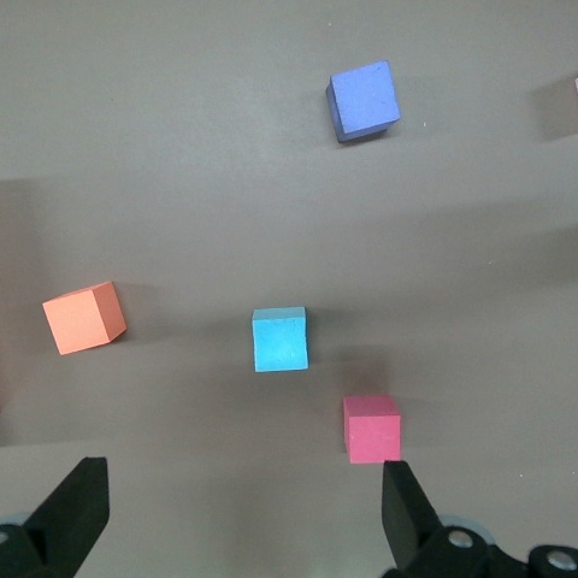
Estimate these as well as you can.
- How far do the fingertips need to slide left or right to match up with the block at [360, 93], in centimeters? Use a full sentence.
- I need to move sideways to line up with the block at [360, 93], and the move is 9.3 centimeters to the right.
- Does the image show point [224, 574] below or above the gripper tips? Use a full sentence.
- In the image, point [224, 574] is below the gripper tips.
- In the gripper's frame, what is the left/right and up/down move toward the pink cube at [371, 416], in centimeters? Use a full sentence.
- To line the gripper up with the pink cube at [371, 416] in its own frame, it should move 11.6 centimeters to the right and 10.6 centimeters down.
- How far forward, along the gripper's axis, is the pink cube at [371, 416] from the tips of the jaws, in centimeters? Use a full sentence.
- The remaining forward travel before the fingers are even with the pink cube at [371, 416] is 35.3 centimeters.
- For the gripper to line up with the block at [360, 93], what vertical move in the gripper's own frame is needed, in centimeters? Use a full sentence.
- In the gripper frame, the vertical correction needed to align with the block at [360, 93] is 23.5 centimeters up.
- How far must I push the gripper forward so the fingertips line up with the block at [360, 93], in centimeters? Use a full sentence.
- Counting only the direction the gripper points, the block at [360, 93] is ahead of the jaw tips by 32.1 centimeters.
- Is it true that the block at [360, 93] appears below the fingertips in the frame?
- No.
